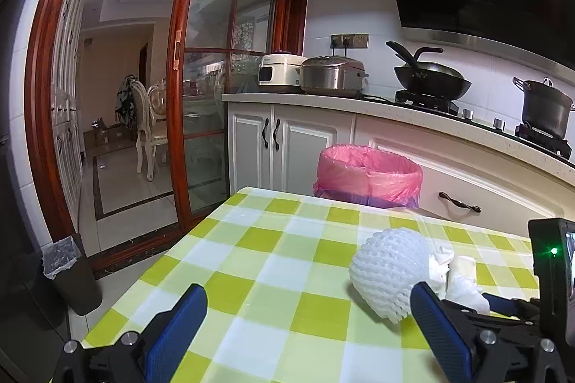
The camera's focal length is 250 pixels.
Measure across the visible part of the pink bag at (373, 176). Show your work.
Actual size ≈ 23.1 cm
Endpoints: (317, 167), (421, 185)
Apparent size = √((421 − 317)² + (185 − 167)²) = 106 px
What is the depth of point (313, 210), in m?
0.451
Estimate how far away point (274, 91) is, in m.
1.158
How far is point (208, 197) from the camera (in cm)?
147.1
